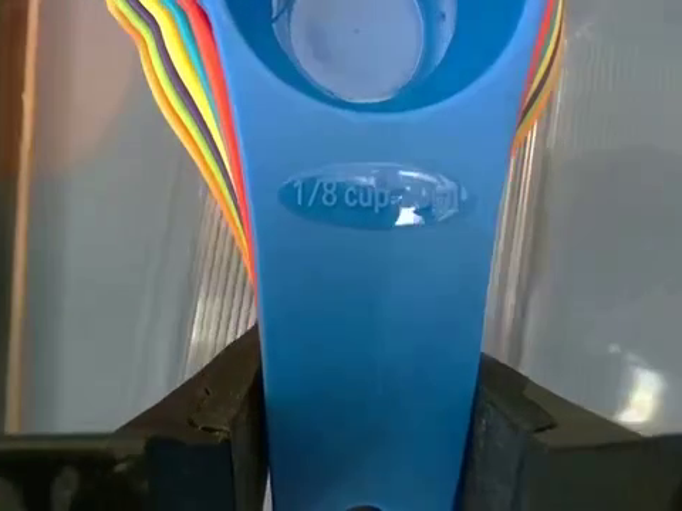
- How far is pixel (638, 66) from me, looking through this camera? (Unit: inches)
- Approximately 7.1 in.
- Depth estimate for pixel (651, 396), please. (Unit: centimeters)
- Approximately 17.7 cm.
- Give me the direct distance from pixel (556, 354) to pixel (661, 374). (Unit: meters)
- Approximately 0.039 m.
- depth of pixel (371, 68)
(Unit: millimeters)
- Approximately 74 mm.
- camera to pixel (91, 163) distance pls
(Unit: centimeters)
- Approximately 16.1 cm.
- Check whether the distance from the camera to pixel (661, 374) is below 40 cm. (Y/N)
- Y.
